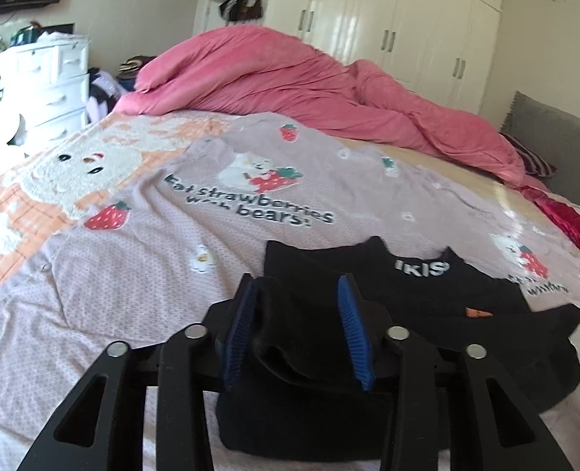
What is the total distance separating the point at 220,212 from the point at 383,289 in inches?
8.96

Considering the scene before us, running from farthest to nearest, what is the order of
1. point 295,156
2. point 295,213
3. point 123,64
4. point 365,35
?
1. point 365,35
2. point 123,64
3. point 295,156
4. point 295,213

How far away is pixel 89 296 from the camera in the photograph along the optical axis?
0.658ft

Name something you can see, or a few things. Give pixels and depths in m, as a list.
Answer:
- small black garment [426, 288]: 0.301 m
- pink duvet [296, 84]: 0.862 m
- lilac bedsheet [122, 271]: 0.234 m

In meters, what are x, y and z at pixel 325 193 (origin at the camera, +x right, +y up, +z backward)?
(0.060, 0.069, -0.440)

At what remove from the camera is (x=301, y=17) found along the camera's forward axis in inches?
73.12

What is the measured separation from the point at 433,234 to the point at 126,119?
0.850 m

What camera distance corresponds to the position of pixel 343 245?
0.351m

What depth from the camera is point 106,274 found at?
0.224 m

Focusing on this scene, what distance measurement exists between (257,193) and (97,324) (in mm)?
288

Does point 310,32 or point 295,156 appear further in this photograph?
point 310,32

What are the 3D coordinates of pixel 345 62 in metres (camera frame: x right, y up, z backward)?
(0.515, 1.620, -2.102)

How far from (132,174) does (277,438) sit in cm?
43.2

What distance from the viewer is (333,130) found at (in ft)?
2.877

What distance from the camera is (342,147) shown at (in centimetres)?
64.1

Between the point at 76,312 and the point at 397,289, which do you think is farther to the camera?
the point at 397,289

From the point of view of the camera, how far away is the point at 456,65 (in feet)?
6.175

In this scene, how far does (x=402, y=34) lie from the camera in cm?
182.0
